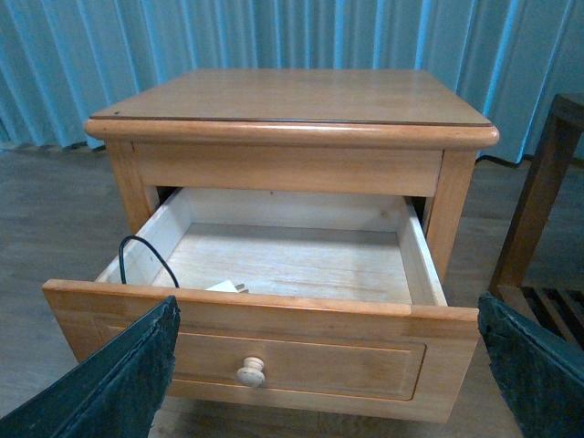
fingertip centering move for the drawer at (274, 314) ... 0.9 inches left / 5.5 inches down
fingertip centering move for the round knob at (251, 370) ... 1.7 inches left / 7.6 inches down
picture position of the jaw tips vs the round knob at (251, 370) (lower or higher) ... higher
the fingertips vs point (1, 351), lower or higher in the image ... higher
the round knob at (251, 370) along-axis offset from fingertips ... 5.1 inches
